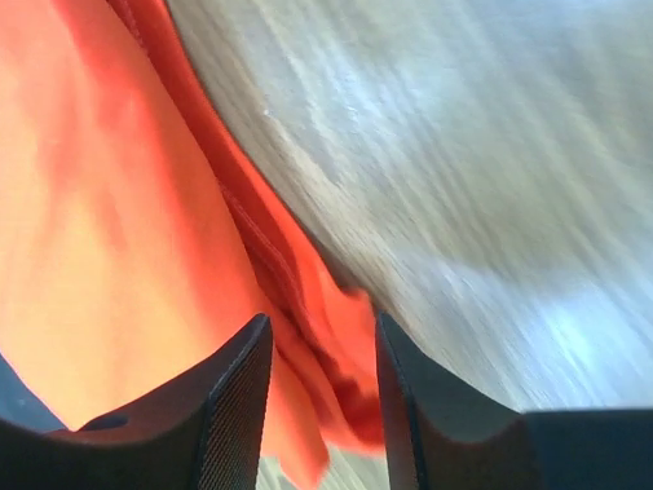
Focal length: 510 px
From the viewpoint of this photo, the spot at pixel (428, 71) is 14.6cm away.
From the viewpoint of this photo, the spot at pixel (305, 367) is 19.5cm away.
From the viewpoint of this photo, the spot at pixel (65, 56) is 16.9cm away.
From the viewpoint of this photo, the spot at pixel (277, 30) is 16.5cm away.
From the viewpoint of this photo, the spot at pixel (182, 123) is 17.8cm away.
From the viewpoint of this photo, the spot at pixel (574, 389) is 16.0cm away.
